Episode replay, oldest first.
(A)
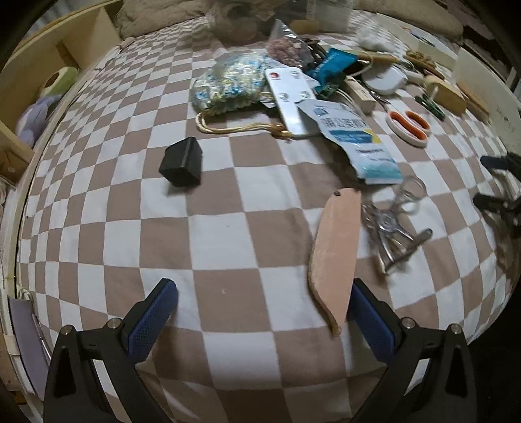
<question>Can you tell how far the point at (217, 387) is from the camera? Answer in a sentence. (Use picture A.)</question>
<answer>I'd say 8.7 centimetres.</answer>
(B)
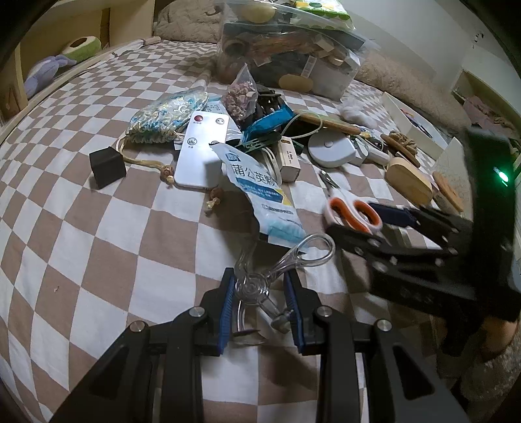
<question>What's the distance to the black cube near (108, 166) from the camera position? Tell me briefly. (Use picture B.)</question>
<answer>Close to 12.5 centimetres.</answer>
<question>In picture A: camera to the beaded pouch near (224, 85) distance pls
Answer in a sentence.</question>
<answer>The beaded pouch near (224, 85) sits about 15.2 centimetres away.</answer>
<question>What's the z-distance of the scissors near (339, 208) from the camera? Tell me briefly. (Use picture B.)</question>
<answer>Around 17.5 centimetres.</answer>
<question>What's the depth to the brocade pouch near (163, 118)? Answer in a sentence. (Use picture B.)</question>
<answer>The brocade pouch near (163, 118) sits about 15.9 centimetres away.</answer>
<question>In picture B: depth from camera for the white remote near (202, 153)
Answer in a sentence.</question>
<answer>Its depth is about 16.1 centimetres.</answer>
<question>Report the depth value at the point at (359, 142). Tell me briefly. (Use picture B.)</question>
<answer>Maybe 25.0 centimetres.</answer>
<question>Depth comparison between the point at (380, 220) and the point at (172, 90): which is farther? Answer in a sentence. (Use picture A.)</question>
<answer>I'd go with the point at (172, 90).</answer>
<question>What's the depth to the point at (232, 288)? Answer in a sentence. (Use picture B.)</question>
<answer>The camera is 10.5 centimetres from the point at (232, 288).</answer>
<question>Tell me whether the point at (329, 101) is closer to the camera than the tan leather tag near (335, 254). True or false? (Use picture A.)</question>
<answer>False</answer>
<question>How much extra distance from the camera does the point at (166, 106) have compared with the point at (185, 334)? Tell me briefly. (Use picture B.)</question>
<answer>By about 10.3 centimetres.</answer>
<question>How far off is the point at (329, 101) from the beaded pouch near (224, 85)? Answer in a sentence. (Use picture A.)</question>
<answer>It comes to 9.9 centimetres.</answer>
